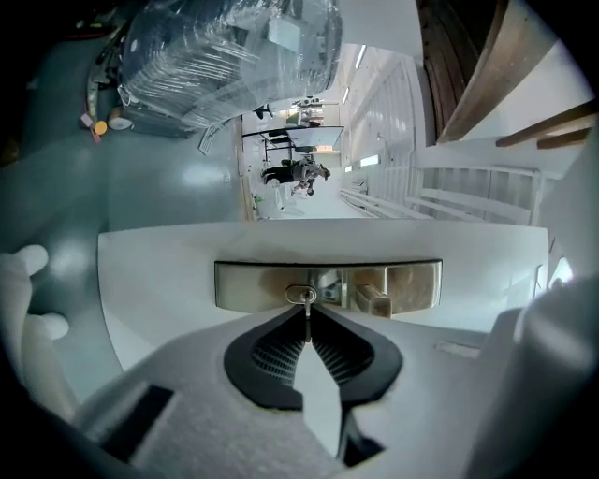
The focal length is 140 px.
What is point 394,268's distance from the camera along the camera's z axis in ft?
0.514

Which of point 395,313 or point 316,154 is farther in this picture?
point 316,154

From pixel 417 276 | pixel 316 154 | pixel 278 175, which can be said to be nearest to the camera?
pixel 417 276

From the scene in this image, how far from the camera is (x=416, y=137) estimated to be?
51.83 inches

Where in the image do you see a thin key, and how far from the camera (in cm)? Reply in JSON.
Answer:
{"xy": [306, 322], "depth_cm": 10.0}

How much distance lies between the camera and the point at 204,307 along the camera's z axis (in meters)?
0.184

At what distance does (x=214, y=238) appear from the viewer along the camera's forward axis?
19.0cm

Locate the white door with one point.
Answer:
[168,272]

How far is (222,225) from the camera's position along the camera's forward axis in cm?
19.0

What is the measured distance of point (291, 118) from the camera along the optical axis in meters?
3.312

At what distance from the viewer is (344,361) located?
66 mm

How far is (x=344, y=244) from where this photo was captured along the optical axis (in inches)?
6.66

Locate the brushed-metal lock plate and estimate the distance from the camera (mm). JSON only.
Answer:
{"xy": [252, 286], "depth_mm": 171}

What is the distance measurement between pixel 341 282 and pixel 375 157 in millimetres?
3299

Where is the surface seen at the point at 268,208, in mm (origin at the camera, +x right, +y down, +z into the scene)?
(-696, -632, 2858)

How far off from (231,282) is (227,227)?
76 millimetres

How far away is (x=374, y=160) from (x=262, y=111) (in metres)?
2.359

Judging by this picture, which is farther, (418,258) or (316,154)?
(316,154)

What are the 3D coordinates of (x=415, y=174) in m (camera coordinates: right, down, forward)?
(1.554, -0.879, 1.532)

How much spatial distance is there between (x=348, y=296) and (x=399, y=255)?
8.3 centimetres
